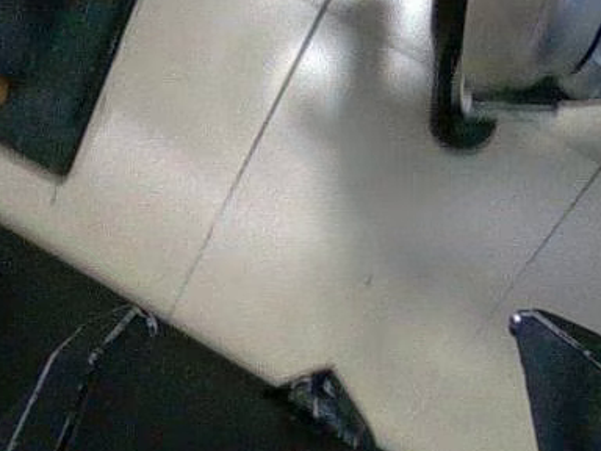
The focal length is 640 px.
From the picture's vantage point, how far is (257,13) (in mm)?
603

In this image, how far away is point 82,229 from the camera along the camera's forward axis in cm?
68.7

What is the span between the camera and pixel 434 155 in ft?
2.023

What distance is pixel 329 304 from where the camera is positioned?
0.673 m

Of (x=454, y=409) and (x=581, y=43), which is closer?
(x=581, y=43)

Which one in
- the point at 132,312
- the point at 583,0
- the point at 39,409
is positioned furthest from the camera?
the point at 583,0

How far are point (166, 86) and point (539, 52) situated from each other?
468 millimetres

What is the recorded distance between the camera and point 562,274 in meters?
0.626

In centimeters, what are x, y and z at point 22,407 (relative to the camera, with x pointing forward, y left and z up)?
(7.6, 3.4, -2.2)

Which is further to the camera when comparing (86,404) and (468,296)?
(468,296)

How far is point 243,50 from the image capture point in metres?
0.615

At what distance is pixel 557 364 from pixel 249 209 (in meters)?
0.572

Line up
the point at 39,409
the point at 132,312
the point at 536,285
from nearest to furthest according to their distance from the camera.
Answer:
the point at 39,409 → the point at 132,312 → the point at 536,285

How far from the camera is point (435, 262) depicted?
2.112 ft

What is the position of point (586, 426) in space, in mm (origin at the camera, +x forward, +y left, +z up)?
(85, -38, -27)

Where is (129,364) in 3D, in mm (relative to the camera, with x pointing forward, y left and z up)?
(95, 26, -21)

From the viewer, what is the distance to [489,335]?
656 mm

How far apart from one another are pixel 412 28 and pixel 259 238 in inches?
9.97

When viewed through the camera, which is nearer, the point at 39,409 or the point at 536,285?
the point at 39,409

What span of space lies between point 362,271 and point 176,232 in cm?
20.0

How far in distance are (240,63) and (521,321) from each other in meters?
0.547

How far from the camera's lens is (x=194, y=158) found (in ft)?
2.137

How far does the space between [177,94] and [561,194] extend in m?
0.382
